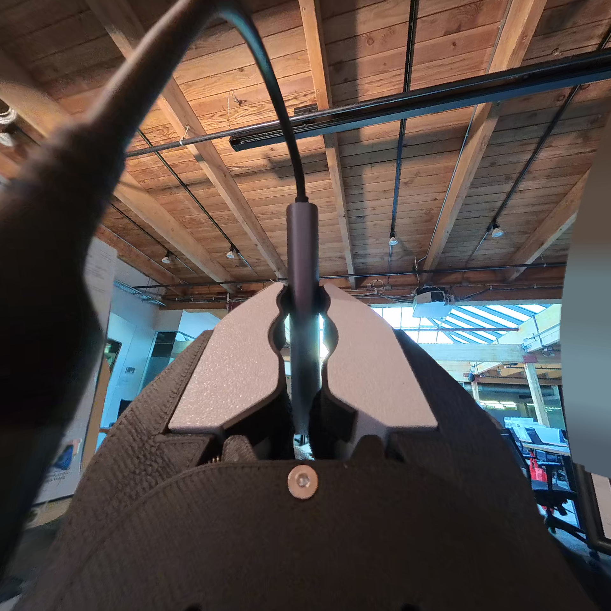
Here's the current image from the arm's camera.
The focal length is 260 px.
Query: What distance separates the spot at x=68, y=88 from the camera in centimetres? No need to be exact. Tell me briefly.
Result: 224 centimetres.
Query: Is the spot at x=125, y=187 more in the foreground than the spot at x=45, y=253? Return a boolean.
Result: False
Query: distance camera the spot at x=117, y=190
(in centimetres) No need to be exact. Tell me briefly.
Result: Depth: 292 centimetres.
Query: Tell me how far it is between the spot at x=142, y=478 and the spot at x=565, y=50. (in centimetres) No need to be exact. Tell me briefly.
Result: Around 308 centimetres, point to point.
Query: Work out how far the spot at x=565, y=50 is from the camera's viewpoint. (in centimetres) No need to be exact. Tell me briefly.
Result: Roughly 177 centimetres.
